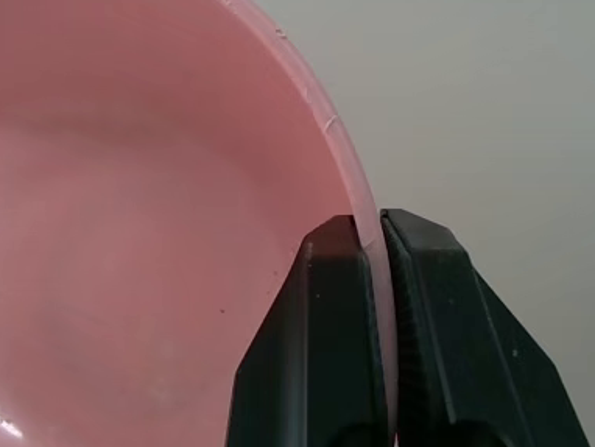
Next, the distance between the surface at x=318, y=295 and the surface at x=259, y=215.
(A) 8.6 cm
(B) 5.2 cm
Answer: B
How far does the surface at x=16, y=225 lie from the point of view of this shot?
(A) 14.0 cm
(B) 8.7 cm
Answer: A
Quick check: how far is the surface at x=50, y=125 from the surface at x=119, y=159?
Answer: 1.6 cm.
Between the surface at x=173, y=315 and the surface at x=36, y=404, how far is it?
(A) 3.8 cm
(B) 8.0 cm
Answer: A
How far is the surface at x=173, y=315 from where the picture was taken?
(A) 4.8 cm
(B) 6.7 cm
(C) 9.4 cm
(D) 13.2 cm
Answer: D
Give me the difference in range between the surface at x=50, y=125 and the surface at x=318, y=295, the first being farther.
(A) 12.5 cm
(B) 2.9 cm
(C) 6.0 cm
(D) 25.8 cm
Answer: C
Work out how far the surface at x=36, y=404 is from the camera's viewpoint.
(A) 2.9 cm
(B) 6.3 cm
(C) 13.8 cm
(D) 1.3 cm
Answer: C
